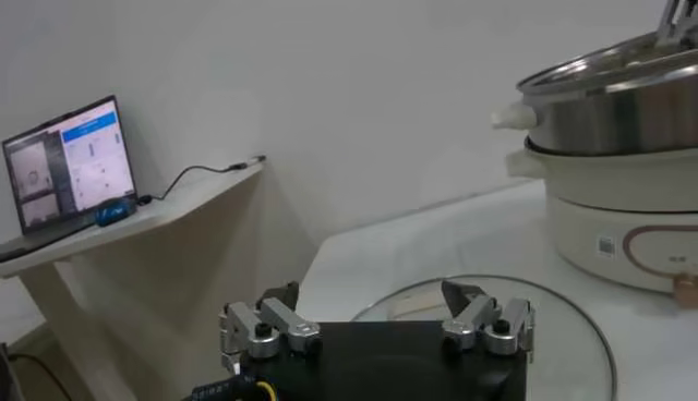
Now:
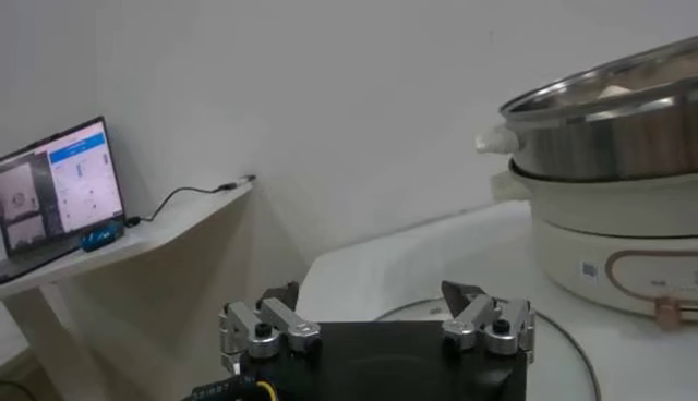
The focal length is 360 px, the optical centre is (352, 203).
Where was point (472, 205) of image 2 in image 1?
[483, 188]
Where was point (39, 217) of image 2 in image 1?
[53, 195]
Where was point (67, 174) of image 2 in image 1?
[79, 153]
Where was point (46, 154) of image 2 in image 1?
[59, 133]
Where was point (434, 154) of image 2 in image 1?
[446, 136]
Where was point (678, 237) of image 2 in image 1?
out of view
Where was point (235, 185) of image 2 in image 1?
[245, 165]
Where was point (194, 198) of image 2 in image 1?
[205, 177]
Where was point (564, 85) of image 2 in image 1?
[584, 62]
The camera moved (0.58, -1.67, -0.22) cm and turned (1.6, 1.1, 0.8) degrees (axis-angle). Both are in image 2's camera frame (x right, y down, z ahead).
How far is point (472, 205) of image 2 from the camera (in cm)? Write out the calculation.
Same point in image 1: (483, 188)
Lens distortion: small
Without the rotation = (483, 188) rotated by (-1.6, -1.1, -0.8) degrees = (475, 196)
Disparity in y = 196 − 205 = -9 px, too small to triangulate
Estimated depth ≈ 75.6 cm
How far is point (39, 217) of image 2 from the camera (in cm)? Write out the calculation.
Same point in image 1: (53, 195)
Lens distortion: small
Without the rotation = (53, 195) rotated by (-1.6, -1.1, -0.8) degrees = (41, 209)
Disparity in y = 209 − 217 = -8 px, too small to triangulate
Estimated depth ≈ 82.7 cm
